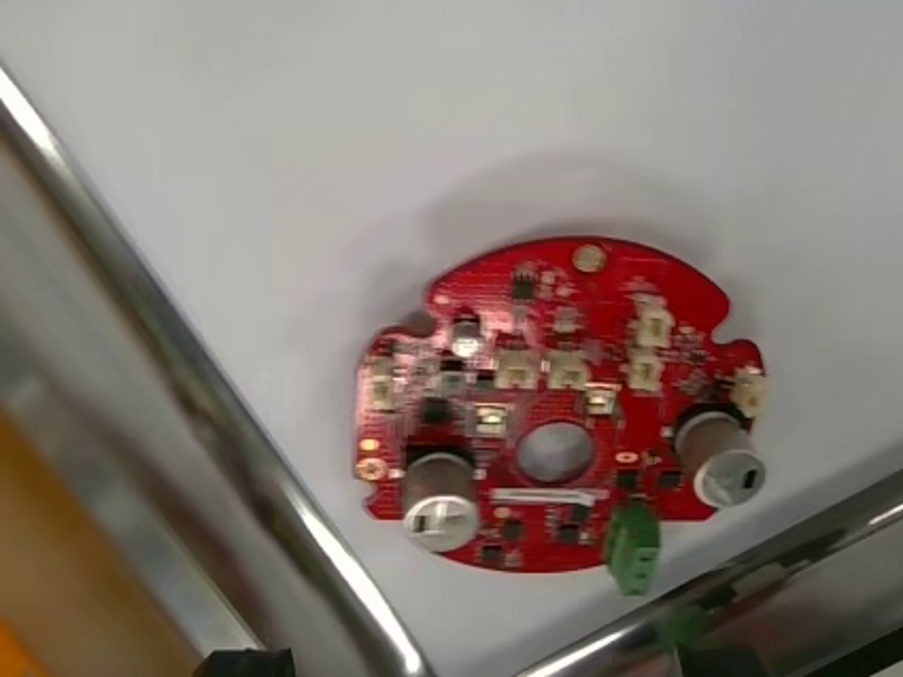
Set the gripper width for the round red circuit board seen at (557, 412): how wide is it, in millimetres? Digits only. 86
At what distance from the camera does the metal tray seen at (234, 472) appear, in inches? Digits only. 7.2
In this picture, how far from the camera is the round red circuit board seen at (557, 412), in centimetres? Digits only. 18.5
